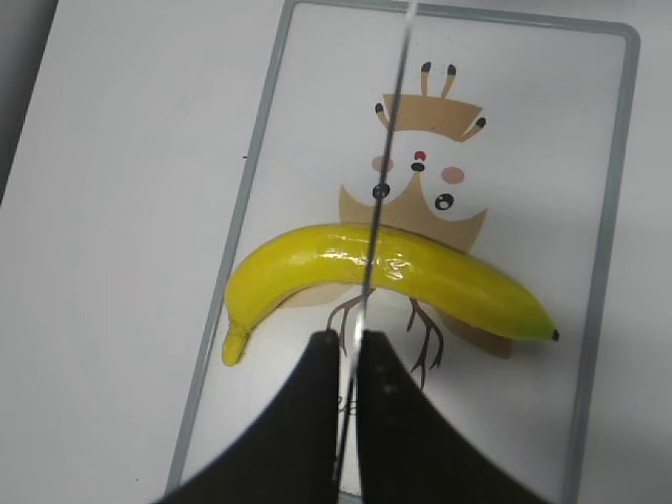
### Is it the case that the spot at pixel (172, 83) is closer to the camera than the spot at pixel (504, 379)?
Nope.

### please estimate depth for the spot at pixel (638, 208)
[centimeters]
29.6 cm.

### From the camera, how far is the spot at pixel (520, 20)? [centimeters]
31.3 cm.

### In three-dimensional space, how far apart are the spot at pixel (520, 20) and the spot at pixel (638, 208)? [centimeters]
13.1 cm.

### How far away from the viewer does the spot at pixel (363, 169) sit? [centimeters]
31.6 cm.

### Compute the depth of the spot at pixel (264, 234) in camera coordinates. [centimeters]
32.3 cm.

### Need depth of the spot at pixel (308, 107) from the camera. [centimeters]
32.7 cm.

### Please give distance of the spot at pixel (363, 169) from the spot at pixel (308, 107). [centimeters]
5.4 cm.

